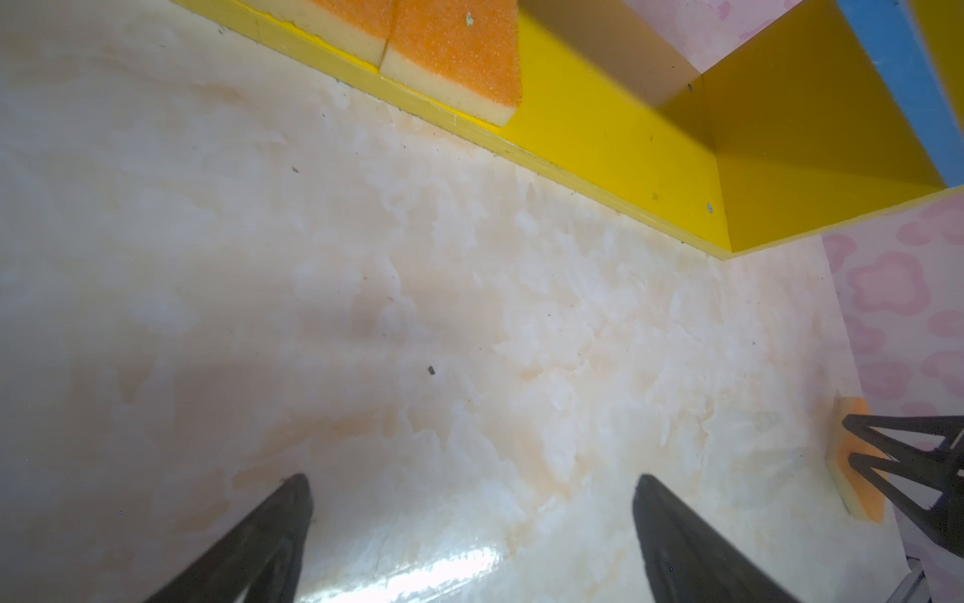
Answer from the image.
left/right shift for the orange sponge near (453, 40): Left 0.5 cm
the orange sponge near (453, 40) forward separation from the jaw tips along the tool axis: 13.6 cm
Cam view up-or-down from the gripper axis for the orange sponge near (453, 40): Up
